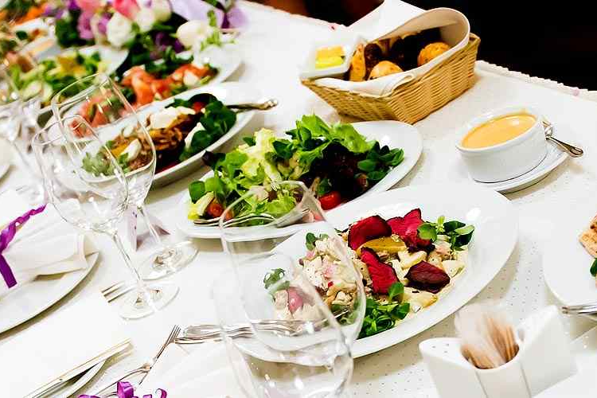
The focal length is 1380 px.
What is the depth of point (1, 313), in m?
1.455
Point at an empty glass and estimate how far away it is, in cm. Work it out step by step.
Position in the image: (96, 197)
Opposite edges: (58, 119), (156, 308)
Apparent span = √((156 - 58)² + (308 - 119)²) = 213 px
Physical span ≈ 21.8 cm
Distance from the camera = focal length × physical span / apparent span = 1380 × 21.8 / 213 = 141.2 cm
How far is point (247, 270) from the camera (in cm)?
109.1
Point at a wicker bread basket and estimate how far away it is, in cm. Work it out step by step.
Position in the image: (411, 91)
Opposite edges: (337, 109), (474, 74)
Apparent span = √((474 - 337)² + (109 - 74)²) = 141 px
Physical span ≈ 17.3 cm
Distance from the camera = focal length × physical span / apparent span = 1380 × 17.3 / 141 = 169.3 cm
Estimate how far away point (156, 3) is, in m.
2.250
